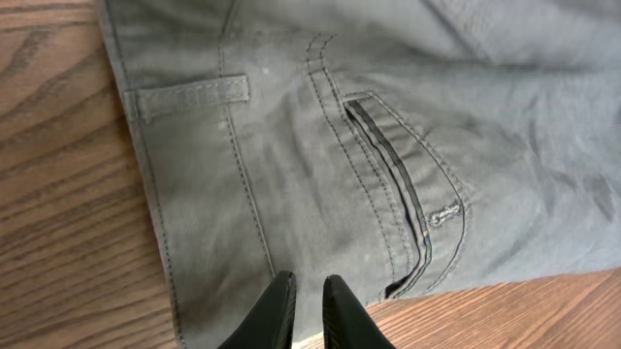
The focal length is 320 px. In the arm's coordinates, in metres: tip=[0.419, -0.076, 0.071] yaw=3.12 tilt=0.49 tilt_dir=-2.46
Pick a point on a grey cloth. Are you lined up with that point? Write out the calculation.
Grey cloth: pixel (375, 139)
Going straight down, the gripper lands at: (266, 232)
Error right in the picture ~ 0.066 m
Error up in the picture ~ 0.041 m
Picture right, in the arm's axes = (cos(yaw), sin(yaw)) = (cos(3.12), sin(3.12)) = (-1.000, 0.022)
Picture up, in the arm's axes = (-sin(yaw), cos(yaw)) = (-0.022, -1.000)
Move = error right * picture right + error up * picture up = 0.066 * (-1.000, 0.022) + 0.041 * (-0.022, -1.000) = (-0.067, -0.040) m
Target = tip + move = (0.419, -0.076) + (-0.067, -0.040) = (0.352, -0.116) m
Distance to move = sqrt((-0.067)**2 + (-0.040)**2) = 0.078 m
Lined up (within 0.02 m)? 0.078 >= 0.02, so no
